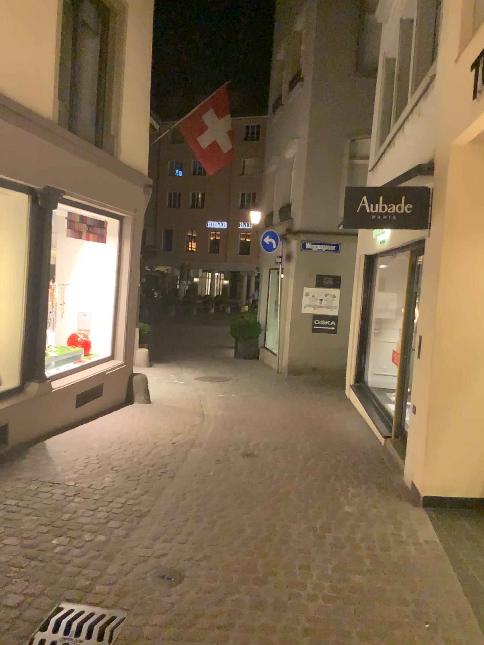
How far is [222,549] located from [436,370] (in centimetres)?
217

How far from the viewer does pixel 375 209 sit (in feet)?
15.6

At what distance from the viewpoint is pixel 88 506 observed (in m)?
3.88

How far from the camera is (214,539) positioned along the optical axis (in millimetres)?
3502

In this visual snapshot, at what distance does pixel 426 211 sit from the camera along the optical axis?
4582mm

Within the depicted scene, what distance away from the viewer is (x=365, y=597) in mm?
2906

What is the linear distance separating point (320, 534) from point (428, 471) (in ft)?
3.97

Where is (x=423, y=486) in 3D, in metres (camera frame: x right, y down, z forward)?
(1.48, 1.39, 4.36)

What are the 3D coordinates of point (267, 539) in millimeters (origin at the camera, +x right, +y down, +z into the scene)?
(173, 1480, 3547)

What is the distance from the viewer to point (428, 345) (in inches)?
169

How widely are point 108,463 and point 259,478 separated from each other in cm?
137

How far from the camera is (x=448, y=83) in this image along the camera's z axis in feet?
12.9

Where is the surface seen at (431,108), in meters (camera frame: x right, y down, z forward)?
(1.49, -1.63, 4.21)

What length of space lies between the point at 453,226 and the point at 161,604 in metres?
3.28

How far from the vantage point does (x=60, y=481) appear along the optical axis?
169 inches

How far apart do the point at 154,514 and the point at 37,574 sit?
3.39ft

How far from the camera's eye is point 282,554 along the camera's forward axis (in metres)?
3.35
